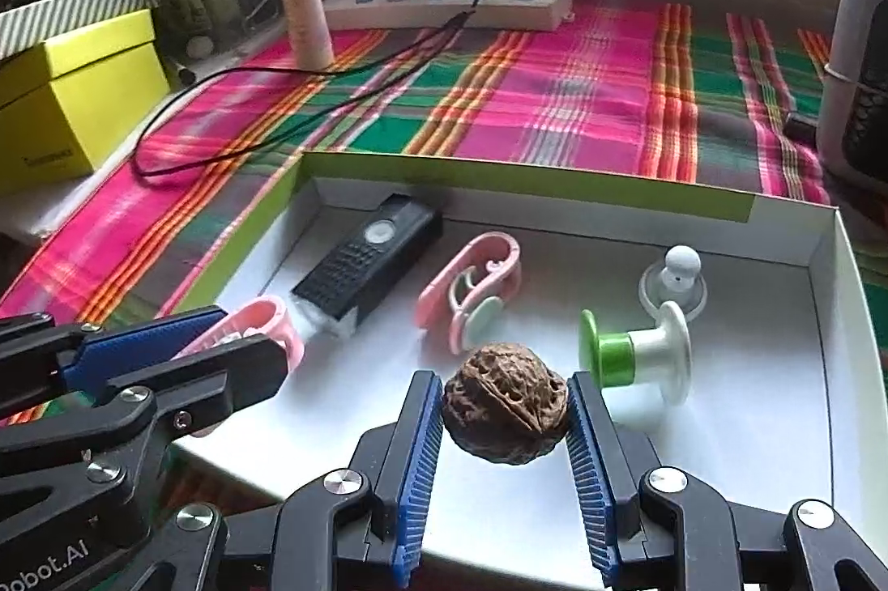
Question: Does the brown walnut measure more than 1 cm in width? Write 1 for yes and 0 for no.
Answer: 1

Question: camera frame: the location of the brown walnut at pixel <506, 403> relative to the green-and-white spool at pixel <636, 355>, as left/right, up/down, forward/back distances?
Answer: 3.9 cm to the left, 0.2 cm down and 4.0 cm back

